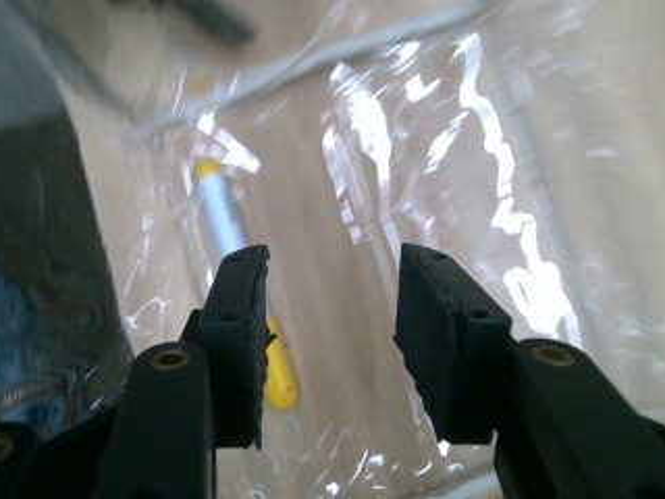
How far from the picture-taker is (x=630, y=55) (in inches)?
10.34

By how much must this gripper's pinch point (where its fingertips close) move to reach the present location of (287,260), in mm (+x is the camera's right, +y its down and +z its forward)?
(-24, 0, 131)

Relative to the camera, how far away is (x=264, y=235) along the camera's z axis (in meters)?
0.24

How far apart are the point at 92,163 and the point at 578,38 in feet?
0.91

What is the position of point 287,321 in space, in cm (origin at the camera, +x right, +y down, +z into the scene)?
(-2.5, 3.9, 24.2)

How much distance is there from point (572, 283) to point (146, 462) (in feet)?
0.84

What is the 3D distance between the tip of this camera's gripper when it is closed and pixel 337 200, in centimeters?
13.8

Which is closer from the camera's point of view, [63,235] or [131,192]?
[131,192]

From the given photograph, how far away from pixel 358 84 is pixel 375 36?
2.8cm

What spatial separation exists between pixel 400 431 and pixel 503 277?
10.0cm

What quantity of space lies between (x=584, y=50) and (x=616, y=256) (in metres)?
0.12

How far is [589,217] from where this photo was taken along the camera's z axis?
0.844ft

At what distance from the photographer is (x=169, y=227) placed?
9.44 inches

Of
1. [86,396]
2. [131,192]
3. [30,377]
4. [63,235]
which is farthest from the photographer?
[63,235]

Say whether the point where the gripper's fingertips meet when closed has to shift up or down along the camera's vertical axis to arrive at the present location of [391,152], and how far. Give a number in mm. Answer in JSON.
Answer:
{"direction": "up", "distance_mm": 59}

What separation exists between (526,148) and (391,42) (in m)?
0.09

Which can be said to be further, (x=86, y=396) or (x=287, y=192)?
(x=86, y=396)

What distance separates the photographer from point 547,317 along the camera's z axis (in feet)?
0.83

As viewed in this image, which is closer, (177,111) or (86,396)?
(177,111)

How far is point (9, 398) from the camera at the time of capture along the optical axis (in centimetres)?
25.2

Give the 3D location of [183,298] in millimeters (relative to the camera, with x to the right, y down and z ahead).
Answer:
(-81, 27, 239)

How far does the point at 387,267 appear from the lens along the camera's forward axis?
24.8cm

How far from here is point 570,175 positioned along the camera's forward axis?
25.7 centimetres

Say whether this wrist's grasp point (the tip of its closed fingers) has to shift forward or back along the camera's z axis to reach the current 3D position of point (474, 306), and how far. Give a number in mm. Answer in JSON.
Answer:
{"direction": "back", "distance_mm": 36}

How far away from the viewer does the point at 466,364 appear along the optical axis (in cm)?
7.5

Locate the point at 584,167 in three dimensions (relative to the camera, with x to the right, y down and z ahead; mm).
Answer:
(137, -45, 258)

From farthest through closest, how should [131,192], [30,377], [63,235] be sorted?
[63,235], [30,377], [131,192]
